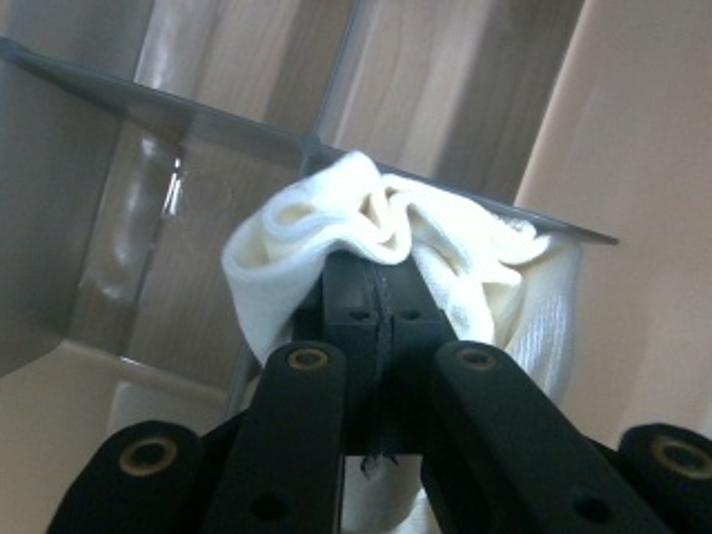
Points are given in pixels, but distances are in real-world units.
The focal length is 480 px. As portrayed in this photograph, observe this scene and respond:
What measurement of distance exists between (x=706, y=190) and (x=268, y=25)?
10.9cm

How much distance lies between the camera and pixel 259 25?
13.1 centimetres

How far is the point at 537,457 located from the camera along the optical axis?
0.181 feet

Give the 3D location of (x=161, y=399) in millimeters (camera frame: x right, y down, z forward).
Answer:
(-58, 39, 139)

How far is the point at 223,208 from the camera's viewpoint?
0.443 ft

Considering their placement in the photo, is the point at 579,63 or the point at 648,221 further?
the point at 579,63

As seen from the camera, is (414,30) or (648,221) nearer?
(648,221)

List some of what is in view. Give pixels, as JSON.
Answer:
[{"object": "white cloth", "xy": [381, 239]}]

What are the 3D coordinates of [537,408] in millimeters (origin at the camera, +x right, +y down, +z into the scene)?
(23, 18, 63)

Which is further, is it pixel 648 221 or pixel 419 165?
pixel 419 165

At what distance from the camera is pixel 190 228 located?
135mm

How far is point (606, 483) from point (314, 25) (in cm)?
12.5

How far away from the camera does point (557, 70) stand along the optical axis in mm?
134

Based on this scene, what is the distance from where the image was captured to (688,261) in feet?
0.258

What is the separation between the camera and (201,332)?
5.45 inches

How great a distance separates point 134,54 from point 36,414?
0.321ft

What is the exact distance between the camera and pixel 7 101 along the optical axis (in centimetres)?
8.7

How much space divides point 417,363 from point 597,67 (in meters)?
0.094
